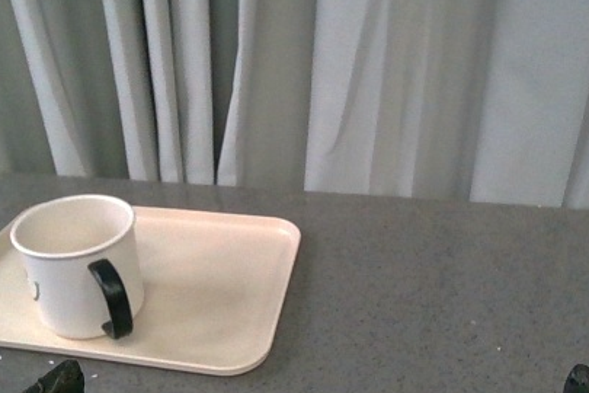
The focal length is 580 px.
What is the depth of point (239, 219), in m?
0.61
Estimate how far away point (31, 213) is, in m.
0.46
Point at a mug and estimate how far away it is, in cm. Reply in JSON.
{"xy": [54, 235], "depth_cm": 47.5}
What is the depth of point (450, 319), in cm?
48.4
